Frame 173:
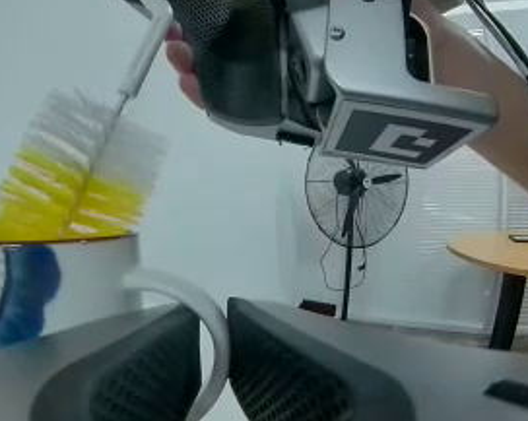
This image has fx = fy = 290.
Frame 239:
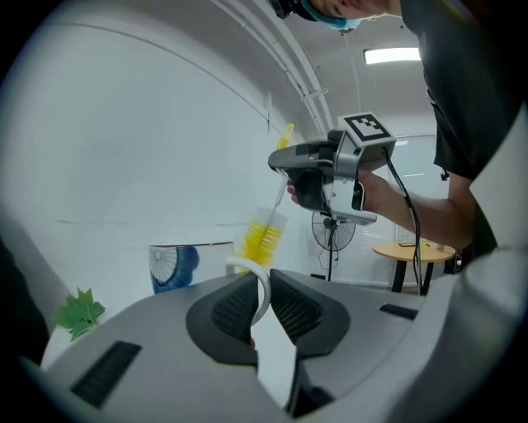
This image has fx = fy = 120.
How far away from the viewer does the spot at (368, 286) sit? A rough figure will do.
About 1339 mm.
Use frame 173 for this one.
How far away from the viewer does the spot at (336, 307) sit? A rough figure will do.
About 1795 mm.
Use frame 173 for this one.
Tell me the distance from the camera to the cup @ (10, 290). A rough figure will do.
About 69 mm.
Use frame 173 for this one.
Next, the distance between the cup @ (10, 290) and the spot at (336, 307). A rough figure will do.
About 1890 mm.
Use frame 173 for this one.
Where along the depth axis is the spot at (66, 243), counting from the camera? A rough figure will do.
About 79 mm.
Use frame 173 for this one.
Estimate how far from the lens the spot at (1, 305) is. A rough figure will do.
About 68 mm.
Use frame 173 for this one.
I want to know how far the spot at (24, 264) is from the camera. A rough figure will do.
About 71 mm.
